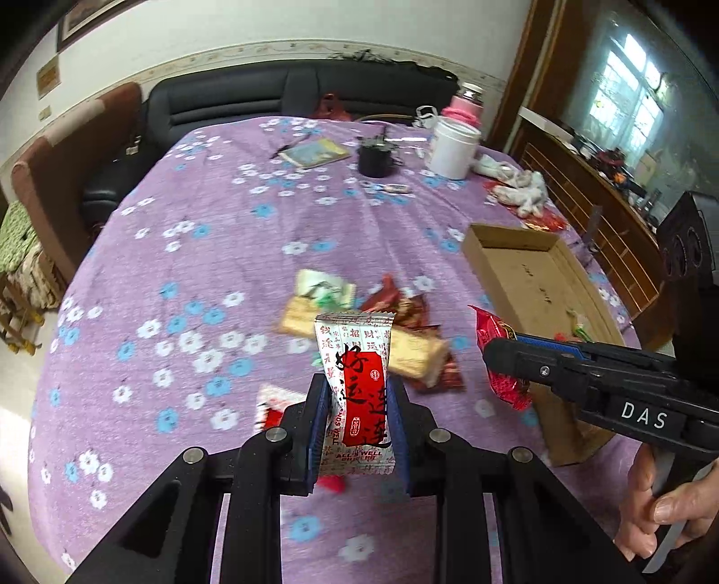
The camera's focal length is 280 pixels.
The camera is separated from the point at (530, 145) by 1023 mm.
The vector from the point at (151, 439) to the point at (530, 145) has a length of 1673 mm.
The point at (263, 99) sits 1046 mm from the camera.
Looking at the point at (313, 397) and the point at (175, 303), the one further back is the point at (175, 303).
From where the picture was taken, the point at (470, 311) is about 284 mm away.
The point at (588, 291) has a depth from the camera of 313 mm.
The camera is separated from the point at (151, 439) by 165 mm.
